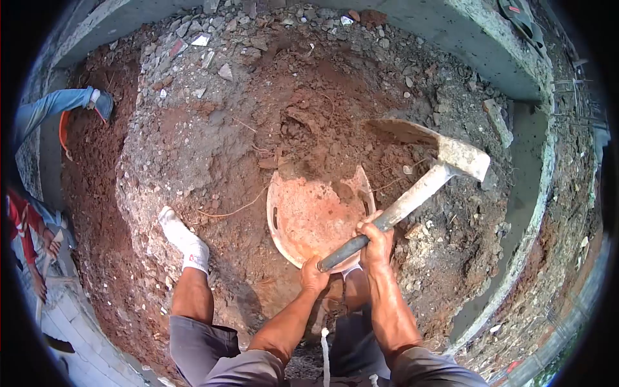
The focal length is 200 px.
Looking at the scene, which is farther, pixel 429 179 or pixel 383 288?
pixel 383 288

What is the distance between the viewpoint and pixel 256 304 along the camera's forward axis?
699 millimetres

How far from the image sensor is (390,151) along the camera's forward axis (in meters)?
0.664

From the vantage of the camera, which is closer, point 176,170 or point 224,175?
point 176,170

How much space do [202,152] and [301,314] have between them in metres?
0.482

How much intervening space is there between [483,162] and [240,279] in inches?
34.29

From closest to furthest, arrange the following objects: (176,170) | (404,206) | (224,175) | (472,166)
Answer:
(472,166), (404,206), (176,170), (224,175)

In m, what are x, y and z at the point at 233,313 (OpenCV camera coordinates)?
(-0.320, 0.490, 0.653)

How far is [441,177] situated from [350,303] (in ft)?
1.609

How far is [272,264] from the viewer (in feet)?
2.784

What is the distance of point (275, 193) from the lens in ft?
2.503

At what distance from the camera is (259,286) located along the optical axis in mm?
785

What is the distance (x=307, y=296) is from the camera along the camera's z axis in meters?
0.442

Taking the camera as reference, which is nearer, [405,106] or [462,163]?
[462,163]

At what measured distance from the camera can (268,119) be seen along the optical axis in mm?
620

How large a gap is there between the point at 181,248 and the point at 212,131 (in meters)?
0.362

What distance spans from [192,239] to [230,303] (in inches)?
14.03

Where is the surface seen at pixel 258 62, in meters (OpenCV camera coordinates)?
(-0.159, -0.385, 0.481)

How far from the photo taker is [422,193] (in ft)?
0.948

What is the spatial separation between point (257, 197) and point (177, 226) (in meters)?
0.301

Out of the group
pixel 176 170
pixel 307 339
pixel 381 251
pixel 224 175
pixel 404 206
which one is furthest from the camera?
pixel 307 339

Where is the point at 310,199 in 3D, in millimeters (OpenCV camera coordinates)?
(-4, 28, 823)

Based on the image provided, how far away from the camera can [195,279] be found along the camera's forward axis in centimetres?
41.4
